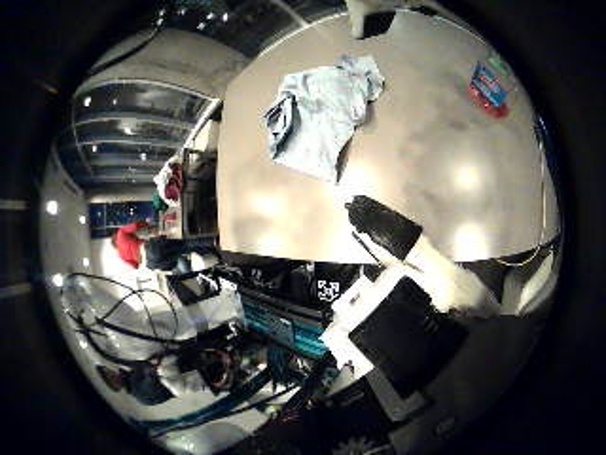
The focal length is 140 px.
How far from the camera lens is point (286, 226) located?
14.37 inches

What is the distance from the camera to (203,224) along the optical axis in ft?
7.047

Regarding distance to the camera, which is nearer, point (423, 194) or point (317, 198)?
point (423, 194)

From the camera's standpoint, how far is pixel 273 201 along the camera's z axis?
0.389m

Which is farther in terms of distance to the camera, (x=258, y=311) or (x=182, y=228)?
(x=182, y=228)

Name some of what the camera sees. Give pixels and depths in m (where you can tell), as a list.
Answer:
- pale table (436, 171)
- crumpled grey-blue cloth (319, 105): 0.263 m

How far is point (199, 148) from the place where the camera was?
1.576 metres

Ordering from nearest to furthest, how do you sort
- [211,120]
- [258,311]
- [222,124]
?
[258,311]
[222,124]
[211,120]

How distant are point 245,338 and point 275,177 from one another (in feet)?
1.869

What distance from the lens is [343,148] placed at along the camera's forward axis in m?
0.274

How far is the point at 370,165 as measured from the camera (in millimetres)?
248

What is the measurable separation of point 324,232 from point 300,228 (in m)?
0.064

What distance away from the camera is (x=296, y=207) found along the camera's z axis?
0.347 m

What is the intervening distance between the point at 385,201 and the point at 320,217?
0.443 feet

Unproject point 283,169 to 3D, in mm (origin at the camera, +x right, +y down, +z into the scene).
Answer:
(-52, -145, 367)

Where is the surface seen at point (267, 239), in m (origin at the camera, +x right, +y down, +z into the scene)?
(-0.099, 0.045, 0.406)

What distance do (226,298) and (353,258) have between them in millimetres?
423

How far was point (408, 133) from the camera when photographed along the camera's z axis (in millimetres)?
199
